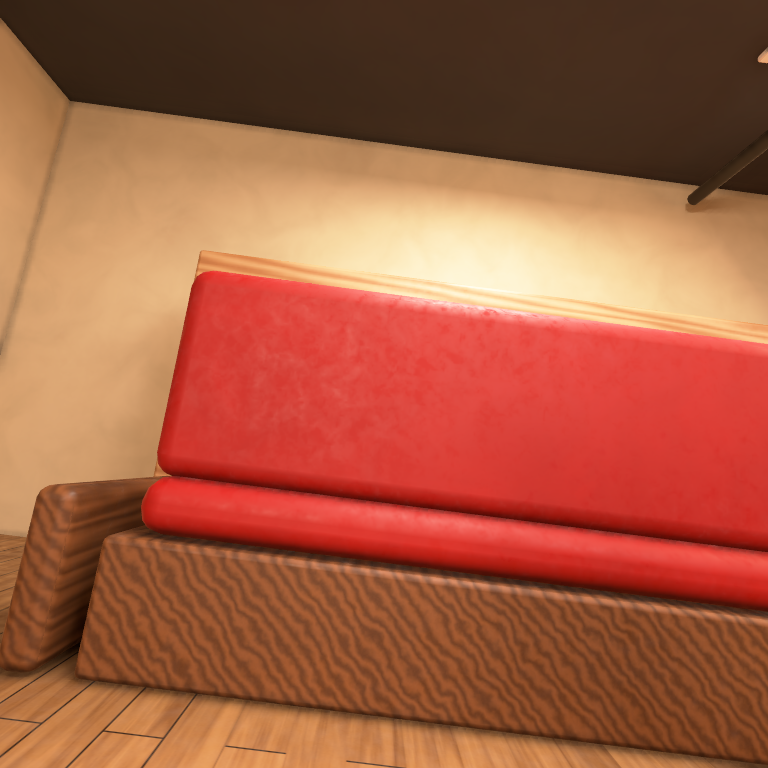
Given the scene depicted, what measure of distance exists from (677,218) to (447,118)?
1.689m

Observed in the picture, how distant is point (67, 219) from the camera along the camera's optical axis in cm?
297.3

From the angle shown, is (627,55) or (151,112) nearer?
(627,55)

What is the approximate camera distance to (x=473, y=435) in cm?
144.6

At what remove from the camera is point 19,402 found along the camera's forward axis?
2.774m

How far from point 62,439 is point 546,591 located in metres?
2.787

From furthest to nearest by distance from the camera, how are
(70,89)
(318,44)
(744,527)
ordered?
(70,89) → (318,44) → (744,527)

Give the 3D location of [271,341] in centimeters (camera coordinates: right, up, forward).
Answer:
(-36.0, 13.6, 147.6)

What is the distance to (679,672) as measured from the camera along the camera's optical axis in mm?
1289

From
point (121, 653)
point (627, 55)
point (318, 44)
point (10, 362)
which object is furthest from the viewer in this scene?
point (10, 362)

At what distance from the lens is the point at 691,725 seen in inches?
49.91

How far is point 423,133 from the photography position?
2988 mm

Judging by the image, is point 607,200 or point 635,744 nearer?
point 635,744

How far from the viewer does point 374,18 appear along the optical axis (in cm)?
225.5

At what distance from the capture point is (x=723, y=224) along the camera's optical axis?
122.24 inches

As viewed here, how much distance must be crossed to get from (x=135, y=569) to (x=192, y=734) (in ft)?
1.453

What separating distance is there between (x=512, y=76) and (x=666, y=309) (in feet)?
5.628

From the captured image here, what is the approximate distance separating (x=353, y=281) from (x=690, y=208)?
2435 millimetres

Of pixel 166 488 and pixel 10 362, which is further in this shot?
pixel 10 362

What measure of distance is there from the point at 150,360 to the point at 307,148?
173.3 centimetres

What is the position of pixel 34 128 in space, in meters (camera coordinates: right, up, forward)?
(-2.162, 1.580, 2.851)

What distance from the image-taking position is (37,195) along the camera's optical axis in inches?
115.84

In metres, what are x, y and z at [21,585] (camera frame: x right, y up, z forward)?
(-0.990, -0.550, 1.258)
